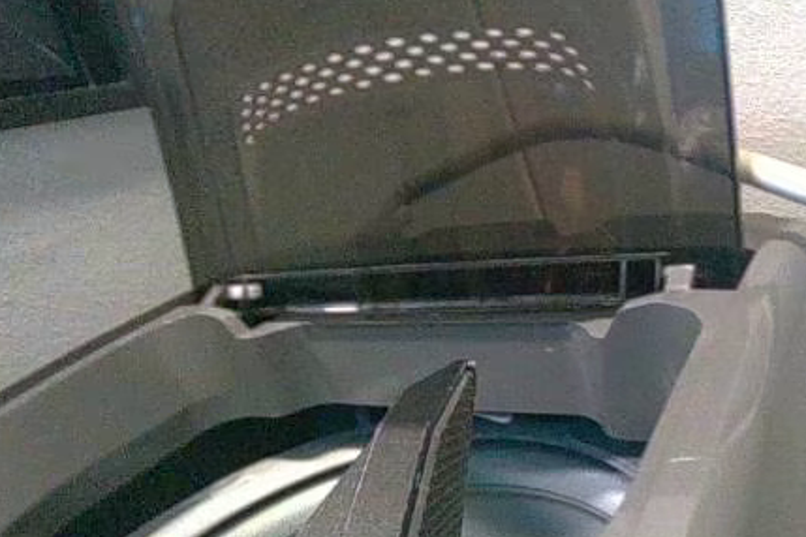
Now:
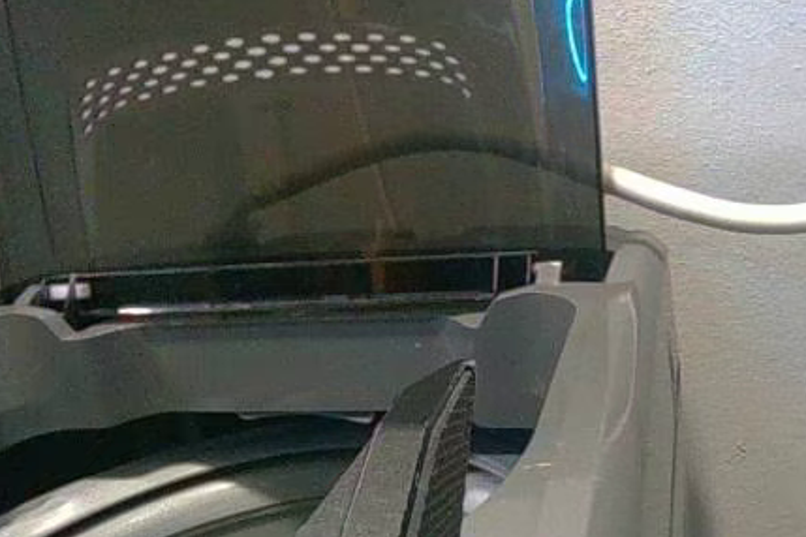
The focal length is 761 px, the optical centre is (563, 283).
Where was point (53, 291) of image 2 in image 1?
[231, 292]
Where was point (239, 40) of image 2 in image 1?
[367, 46]
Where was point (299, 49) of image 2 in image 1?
[422, 51]
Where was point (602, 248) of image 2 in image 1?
[738, 248]
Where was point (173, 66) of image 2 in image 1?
[313, 76]
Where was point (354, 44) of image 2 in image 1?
[473, 41]
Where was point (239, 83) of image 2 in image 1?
[372, 89]
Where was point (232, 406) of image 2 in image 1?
[385, 400]
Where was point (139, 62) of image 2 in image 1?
[284, 75]
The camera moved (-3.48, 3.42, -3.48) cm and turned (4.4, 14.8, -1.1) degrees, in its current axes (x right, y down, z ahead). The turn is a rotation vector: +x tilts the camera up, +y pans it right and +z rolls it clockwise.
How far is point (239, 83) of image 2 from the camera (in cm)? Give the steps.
Same point in image 1: (372, 89)
Lens distortion: small
Without the rotation = (372, 89) rotated by (-4.4, -14.8, 1.1) degrees = (153, 128)
Disparity in x = 153 - 239 = -86 px
Pixels from centre = 153 - 563 = -410 px
Depth = (focal length × move right - pixels from centre × move ahead) / disparity = (761 × (-3.48) - (-410) × (-3.48)) / (-86) = (-2648.28 - 1426.8) / (-86) = -4075.08 / (-86) = 47.4 cm
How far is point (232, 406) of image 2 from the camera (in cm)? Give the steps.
Same point in image 1: (385, 400)
Lens distortion: small
Without the rotation = (385, 400) rotated by (-4.4, -14.8, 1.1) degrees = (151, 471)
Disparity in x = 151 - 232 = -81 px
Pixels from centre = 151 - 563 = -412 px
Depth = (focal length × move right - pixels from centre × move ahead) / disparity = (761 × (-3.48) - (-412) × (-3.48)) / (-81) = (-2648.28 - 1433.76) / (-81) = -4082.04 / (-81) = 50.4 cm
